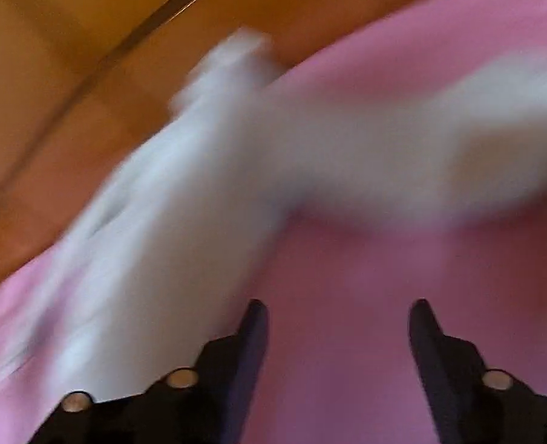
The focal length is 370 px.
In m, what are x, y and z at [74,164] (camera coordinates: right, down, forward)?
(-0.322, -0.088, 0.531)

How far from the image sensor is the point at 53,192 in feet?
1.865

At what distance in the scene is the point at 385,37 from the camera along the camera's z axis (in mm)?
333

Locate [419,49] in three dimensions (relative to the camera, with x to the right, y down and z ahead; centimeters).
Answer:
(12.3, -15.2, 28.1)

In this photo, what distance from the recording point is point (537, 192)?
13.7 centimetres

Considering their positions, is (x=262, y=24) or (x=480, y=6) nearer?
(x=480, y=6)

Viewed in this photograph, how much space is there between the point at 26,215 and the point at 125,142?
29.3cm

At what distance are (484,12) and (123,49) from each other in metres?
0.422

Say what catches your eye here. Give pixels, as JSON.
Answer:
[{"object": "garment", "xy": [335, 159]}]

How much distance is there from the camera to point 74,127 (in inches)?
19.21

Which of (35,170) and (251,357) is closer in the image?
(251,357)

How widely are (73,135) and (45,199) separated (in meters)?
0.159

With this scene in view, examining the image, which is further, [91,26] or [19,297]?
[19,297]

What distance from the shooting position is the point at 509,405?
0.060 m

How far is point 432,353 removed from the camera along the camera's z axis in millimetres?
85

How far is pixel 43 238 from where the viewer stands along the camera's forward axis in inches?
25.34

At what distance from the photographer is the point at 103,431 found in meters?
0.069

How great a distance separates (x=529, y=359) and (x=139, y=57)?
1.636 feet
